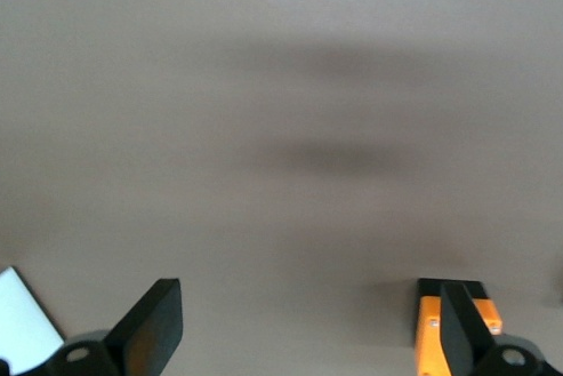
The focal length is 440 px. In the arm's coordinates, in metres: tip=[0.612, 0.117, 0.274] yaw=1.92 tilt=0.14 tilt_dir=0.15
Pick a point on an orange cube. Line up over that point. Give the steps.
Orange cube: pixel (429, 342)
Where the gripper would land: (338, 122)
Error right in the picture ≈ 0.088 m
Error up in the picture ≈ -0.212 m
Picture right, in the arm's axes = (cos(yaw), sin(yaw)) = (cos(1.92), sin(1.92)) = (-0.342, 0.940)
Picture up, in the arm's axes = (-sin(yaw), cos(yaw)) = (-0.940, -0.342)
Move = error right × picture right + error up × picture up = 0.088 × (-0.342, 0.940) + (-0.212) × (-0.940, -0.342) = (0.169, 0.155) m
Goal = tip + move = (0.612, 0.117) + (0.169, 0.155) = (0.781, 0.272) m
Length of the move = √(0.169² + 0.155²) = 0.229 m
Already lined up (within 0.02 m)? 0.229 ≥ 0.02, so no
